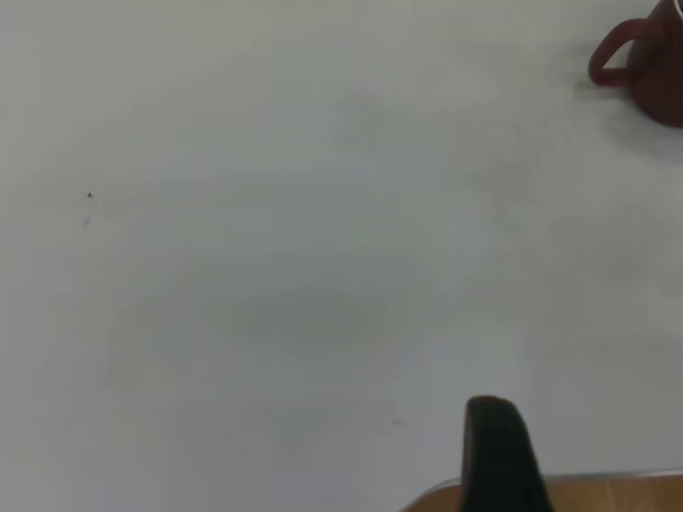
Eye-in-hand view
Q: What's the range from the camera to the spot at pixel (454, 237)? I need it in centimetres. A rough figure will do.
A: 54
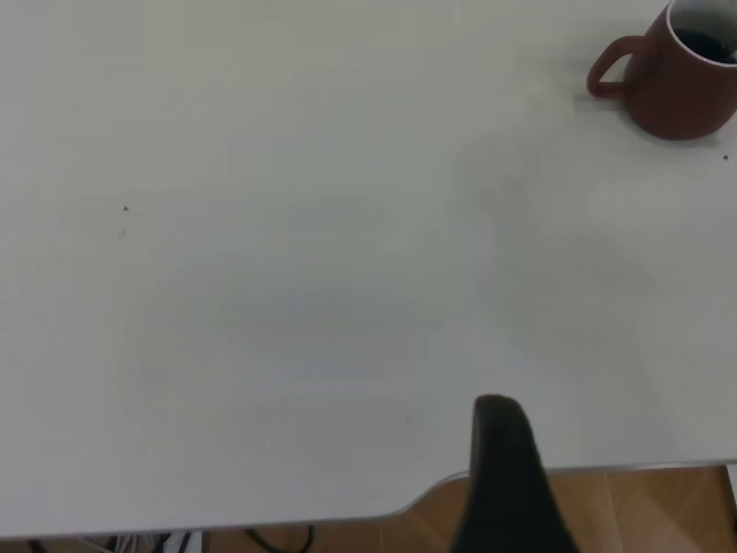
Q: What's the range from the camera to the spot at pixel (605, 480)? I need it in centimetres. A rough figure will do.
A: 140
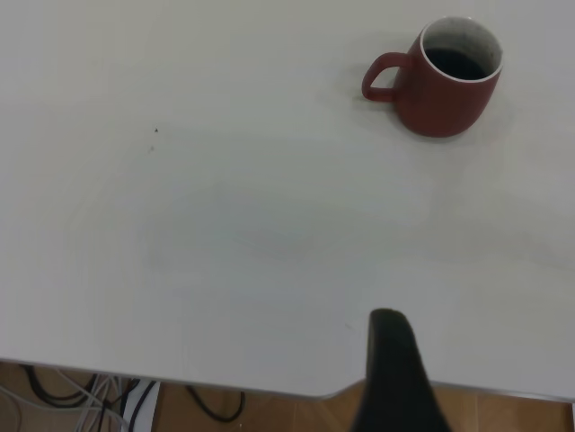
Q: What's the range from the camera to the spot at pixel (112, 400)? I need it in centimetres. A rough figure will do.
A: 127
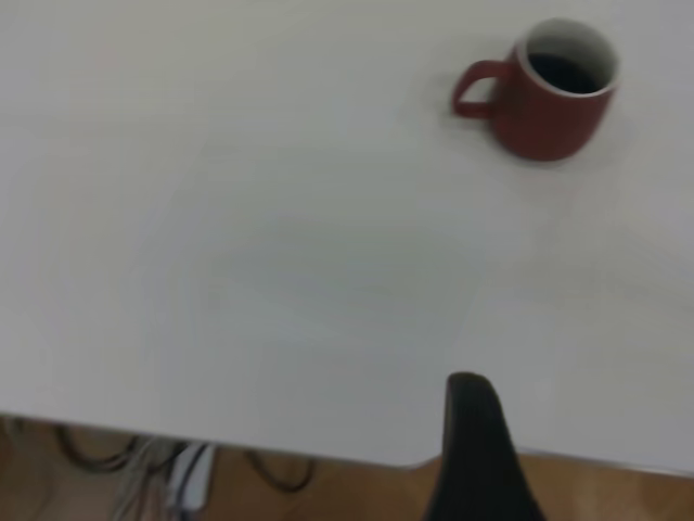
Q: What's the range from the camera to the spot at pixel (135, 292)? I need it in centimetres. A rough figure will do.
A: 50
